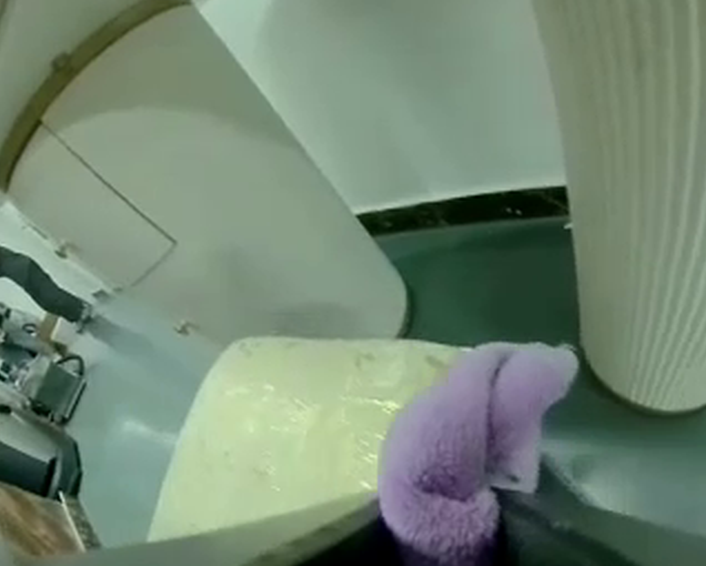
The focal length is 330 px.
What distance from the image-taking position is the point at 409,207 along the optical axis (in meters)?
0.877

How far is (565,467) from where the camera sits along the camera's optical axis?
1.299ft

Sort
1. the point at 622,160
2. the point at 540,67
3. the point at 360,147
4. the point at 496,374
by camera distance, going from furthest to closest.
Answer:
the point at 360,147, the point at 540,67, the point at 622,160, the point at 496,374

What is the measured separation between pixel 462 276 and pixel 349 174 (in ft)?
1.286

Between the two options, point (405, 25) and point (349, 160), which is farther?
point (349, 160)

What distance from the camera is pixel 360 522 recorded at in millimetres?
71

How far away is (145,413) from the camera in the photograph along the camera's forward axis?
51.73 inches

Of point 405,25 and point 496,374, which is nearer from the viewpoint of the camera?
point 496,374

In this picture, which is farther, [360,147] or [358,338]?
[360,147]

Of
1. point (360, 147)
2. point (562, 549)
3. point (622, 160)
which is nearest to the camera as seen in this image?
point (562, 549)

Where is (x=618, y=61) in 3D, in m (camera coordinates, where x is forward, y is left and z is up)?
(0.138, -0.140, 0.136)

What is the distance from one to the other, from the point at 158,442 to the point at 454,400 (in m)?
1.402

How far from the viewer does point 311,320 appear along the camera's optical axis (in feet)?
1.937

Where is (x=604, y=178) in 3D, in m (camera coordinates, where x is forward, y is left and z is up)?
(0.218, -0.196, 0.093)

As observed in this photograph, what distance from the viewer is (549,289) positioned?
1.964 feet

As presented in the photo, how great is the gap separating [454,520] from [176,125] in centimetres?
47.8

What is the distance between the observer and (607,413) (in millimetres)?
403

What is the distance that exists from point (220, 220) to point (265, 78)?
0.465 meters

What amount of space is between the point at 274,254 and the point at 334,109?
41.1 centimetres

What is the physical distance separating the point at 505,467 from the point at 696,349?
13.38 inches

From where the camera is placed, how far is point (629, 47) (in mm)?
125

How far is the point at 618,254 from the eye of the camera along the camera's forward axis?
251mm

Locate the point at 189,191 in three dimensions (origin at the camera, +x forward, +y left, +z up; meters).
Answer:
(0.429, 0.208, 0.116)
